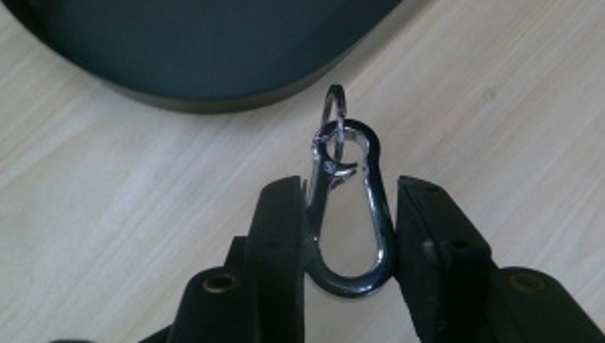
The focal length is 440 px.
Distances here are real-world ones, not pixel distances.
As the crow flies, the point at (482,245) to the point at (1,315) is 17.6 cm.
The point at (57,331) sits 16.7 cm from the camera.
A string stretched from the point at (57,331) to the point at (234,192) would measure 8.6 cm.
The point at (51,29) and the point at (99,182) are 6.2 cm apart.
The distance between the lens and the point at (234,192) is 17.6 cm.
